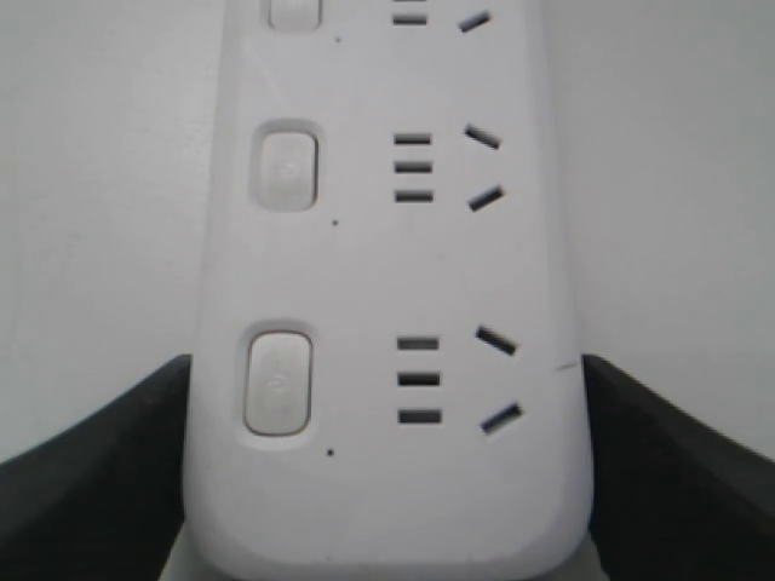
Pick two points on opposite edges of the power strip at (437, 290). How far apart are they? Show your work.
Actual size: about 7.2 cm
Edge pixels: (201, 290), (570, 290)
Size in the image = 570 - 201 = 369 px
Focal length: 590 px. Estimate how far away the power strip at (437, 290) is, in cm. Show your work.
Distance = focal length * actual size / size in the image = 590 * 7.2 / 369 = 11.5 cm
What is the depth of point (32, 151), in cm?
14.6
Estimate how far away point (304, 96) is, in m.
0.128
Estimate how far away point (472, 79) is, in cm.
13.0
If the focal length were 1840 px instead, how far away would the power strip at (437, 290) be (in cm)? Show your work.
Distance = focal length * actual size / size in the image = 1840 * 7.2 / 369 = 35.9 cm
